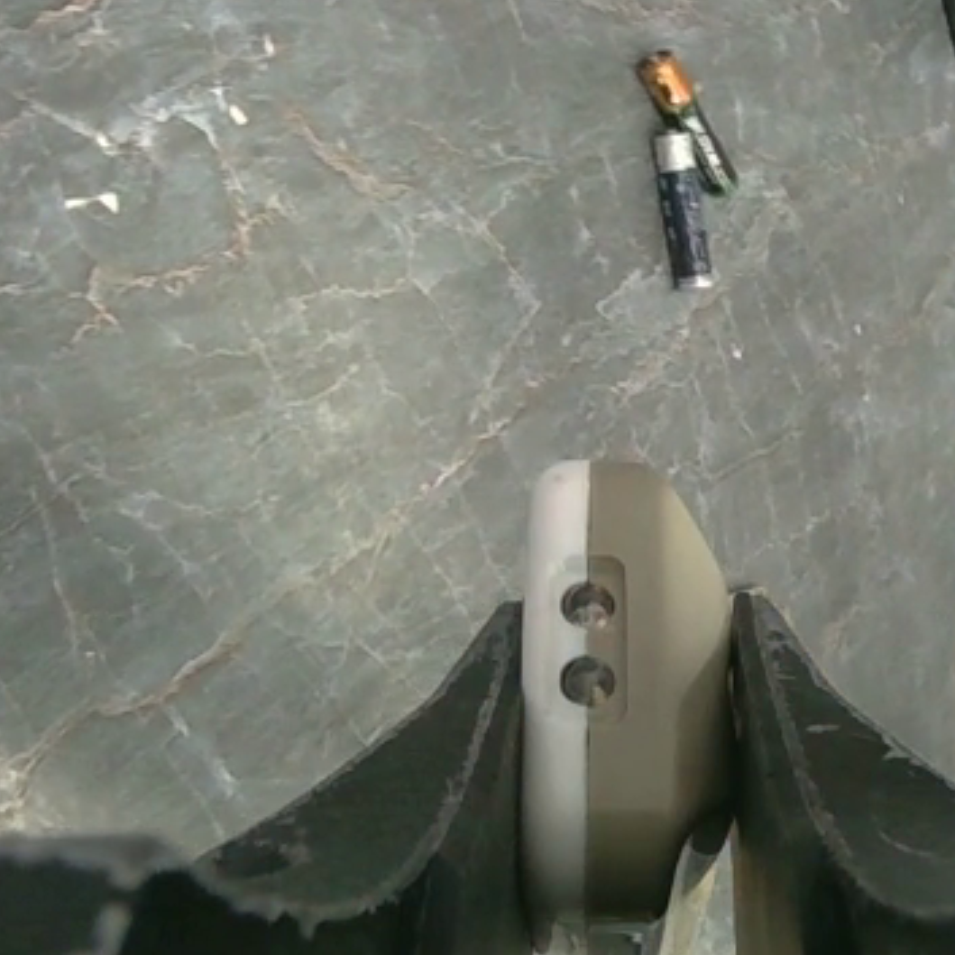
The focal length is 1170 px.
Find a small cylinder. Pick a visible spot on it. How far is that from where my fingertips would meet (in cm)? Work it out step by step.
Where the fingertips would meet: at (636, 623), depth ≈ 14.9 cm
Small cylinder: at (677, 147), depth ≈ 30.7 cm
Ahead = object depth − fingertip depth = 30.7 − 14.9 = 15.8 cm
Right of the fingertips ≈ 0.9 cm
Down from the fingertips ≈ -10.5 cm
Distance = √(ahead² + right² + down²) = √(15.8² + 0.9² + (-10.5)²) = 19.0 cm
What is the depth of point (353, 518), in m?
0.241
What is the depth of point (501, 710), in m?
0.105
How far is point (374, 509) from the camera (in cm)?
24.5
